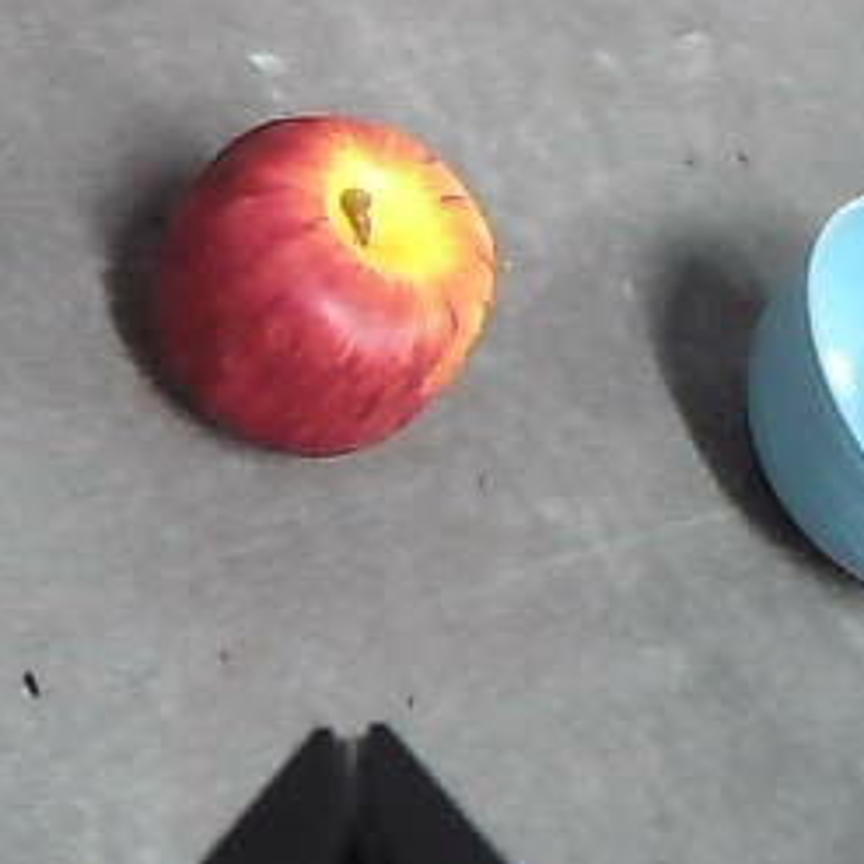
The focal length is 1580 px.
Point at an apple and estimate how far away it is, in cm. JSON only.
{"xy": [323, 281], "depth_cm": 32.7}
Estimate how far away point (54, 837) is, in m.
0.309
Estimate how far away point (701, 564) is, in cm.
42.8
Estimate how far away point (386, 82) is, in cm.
45.8
